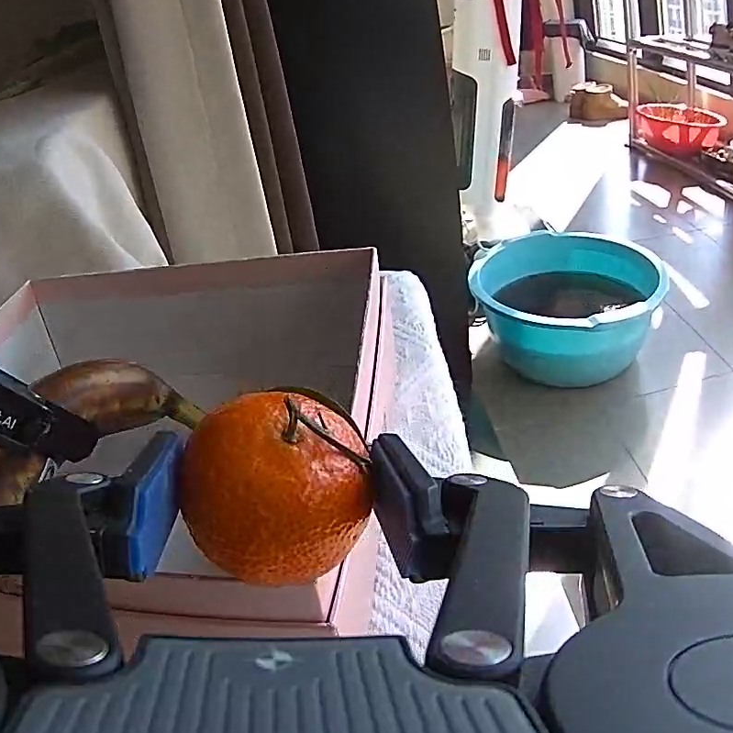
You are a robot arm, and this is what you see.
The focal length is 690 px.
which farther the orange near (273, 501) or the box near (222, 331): the box
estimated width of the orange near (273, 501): 36 mm
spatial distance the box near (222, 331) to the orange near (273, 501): 234 mm
